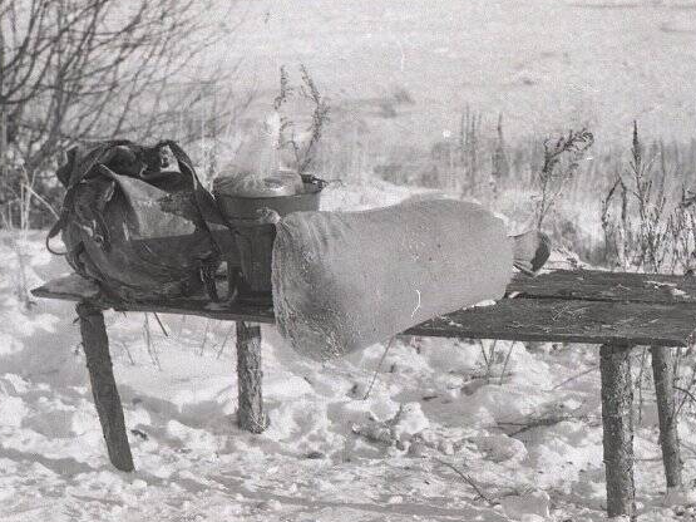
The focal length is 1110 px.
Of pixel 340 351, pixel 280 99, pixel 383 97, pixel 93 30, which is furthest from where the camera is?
pixel 383 97

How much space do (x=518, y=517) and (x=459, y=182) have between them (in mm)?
4992

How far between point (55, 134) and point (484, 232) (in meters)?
4.31

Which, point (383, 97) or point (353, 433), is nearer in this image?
point (353, 433)

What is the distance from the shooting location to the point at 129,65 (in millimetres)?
6921

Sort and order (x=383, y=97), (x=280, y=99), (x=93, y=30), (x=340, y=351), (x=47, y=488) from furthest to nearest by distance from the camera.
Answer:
(x=383, y=97) → (x=93, y=30) → (x=280, y=99) → (x=47, y=488) → (x=340, y=351)

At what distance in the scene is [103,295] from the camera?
126 inches

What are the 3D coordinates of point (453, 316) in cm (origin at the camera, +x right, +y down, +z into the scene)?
(28, 15, 292)

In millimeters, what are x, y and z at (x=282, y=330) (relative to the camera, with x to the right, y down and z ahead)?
(-162, 173, 2750)

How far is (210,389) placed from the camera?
3.90 meters

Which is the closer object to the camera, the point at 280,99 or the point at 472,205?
the point at 472,205

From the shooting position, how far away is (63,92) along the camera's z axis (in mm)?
6475

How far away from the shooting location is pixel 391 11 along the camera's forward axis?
12070 millimetres

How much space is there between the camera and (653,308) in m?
2.98

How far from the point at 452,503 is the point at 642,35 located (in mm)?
8793

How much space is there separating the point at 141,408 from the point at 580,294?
1567 mm

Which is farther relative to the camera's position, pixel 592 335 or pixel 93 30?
pixel 93 30

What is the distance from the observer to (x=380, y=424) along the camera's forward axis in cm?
370

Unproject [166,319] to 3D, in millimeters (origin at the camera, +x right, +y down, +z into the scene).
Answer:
(-773, 248, 4708)

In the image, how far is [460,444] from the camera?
3575 mm

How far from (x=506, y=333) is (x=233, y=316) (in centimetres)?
73

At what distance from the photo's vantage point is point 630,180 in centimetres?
796

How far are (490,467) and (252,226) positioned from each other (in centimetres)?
114
